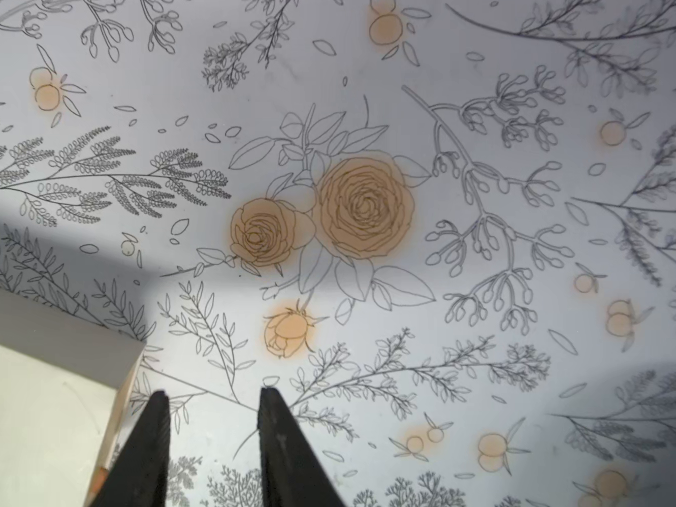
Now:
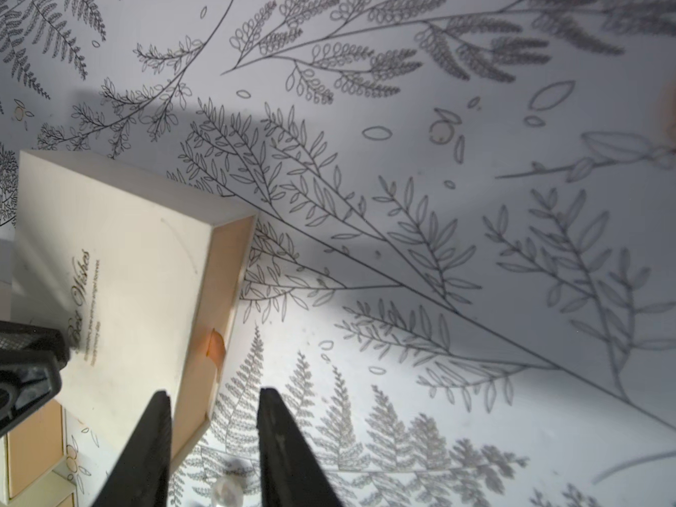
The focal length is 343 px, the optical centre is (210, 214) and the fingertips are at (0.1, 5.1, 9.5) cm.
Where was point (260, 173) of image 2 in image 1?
[5, 282]
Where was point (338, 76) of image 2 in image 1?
[58, 207]
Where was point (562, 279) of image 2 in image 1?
[200, 336]
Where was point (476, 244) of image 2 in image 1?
[156, 320]
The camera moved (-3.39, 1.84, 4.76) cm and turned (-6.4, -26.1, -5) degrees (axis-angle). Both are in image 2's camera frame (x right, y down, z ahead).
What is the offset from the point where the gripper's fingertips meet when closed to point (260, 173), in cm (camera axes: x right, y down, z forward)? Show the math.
Same point in image 1: (5, 282)
Lens distortion: small
Without the rotation = (5, 282) rotated by (6.4, 26.1, 5) degrees = (180, 227)
Parallax in x = 180 - 260 = -80 px
Pixels from centre = 180 - 210 = -30 px
Depth = (focal length × move right - pixels from centre × move ahead) / parallax = (343 × (-3.39) - (-30) × 4.76) / (-80) = (-1162.77 - (-142.8)) / (-80) = -1019.97 / (-80) = 12.7 cm
Right of the camera = (x - centre x) × depth / focal length = (260 - 210) × 12.7 / 343 = 1.9 cm
Down from the camera = (y - centre y) × depth / focal length = (173 - 214) × 12.7 / 343 = -1.5 cm
Offset = (right, down, depth) - fingertips = (1.9, -1.5, 12.7) - (0.1, 5.1, 9.5) = (1.8, -6.6, 3.2) cm
Between the fingers? no
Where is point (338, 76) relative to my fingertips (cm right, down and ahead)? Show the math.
Same point in image 1: (58, 207)
Lens distortion: small
Without the rotation = (58, 207) rotated by (6.4, 26.1, 5) degrees = (225, 164)
Parallax in x = 225 - 338 = -113 px
Pixels from centre = 225 - 210 = 15 px
Depth = (focal length × move right - pixels from centre × move ahead) / parallax = (343 × (-3.39) - 15 × 4.76) / (-113) = (-1162.77 - 71.4) / (-113) = -1234.17 / (-113) = 10.9 cm
Right of the camera ≈ 4.1 cm
Down from the camera ≈ -4.1 cm
Offset = (right, down, depth) - fingertips = (4.1, -4.1, 10.9) - (0.1, 5.1, 9.5) = (4.0, -9.2, 1.4) cm
Between the fingers? no
